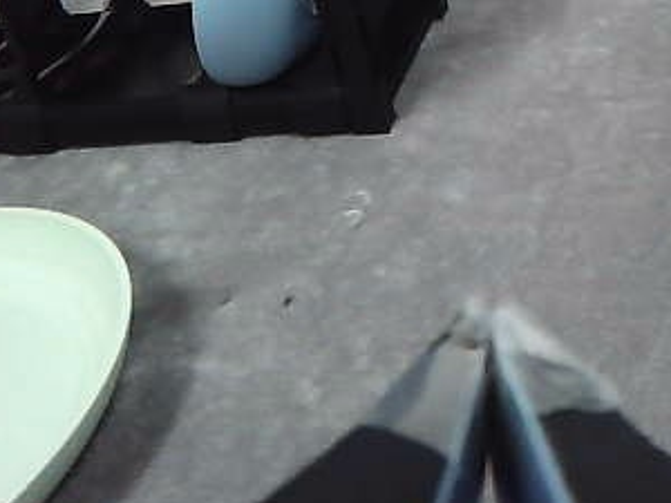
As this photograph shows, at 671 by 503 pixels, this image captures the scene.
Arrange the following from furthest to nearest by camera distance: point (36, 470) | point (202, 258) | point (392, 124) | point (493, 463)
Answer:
point (392, 124), point (202, 258), point (36, 470), point (493, 463)

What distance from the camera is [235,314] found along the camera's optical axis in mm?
360

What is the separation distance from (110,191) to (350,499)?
14.95 inches

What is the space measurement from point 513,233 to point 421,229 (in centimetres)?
3.5

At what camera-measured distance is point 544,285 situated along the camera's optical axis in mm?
322

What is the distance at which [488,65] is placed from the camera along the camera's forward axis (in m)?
0.45

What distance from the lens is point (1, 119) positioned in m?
0.49

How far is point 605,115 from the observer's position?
0.39 meters

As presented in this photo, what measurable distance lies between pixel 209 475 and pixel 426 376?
207 mm

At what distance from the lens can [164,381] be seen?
344 millimetres

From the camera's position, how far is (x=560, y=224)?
0.34m

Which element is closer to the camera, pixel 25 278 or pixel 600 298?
pixel 600 298

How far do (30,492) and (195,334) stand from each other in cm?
7.6

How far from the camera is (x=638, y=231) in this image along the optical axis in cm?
32.7

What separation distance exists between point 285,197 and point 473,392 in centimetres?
30.3

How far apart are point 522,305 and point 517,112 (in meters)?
0.12

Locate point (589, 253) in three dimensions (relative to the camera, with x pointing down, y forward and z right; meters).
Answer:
(0.001, 0.327, 0.083)

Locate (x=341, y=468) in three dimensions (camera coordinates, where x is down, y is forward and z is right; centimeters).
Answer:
(1.9, 9.2, 0.1)

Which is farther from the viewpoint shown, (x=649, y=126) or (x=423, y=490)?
(x=649, y=126)

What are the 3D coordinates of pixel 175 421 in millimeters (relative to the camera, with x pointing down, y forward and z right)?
(51, 328, -48)

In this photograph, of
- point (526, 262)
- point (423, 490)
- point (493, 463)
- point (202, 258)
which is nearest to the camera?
point (423, 490)

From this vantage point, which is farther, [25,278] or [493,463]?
[25,278]

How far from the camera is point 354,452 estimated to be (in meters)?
0.09
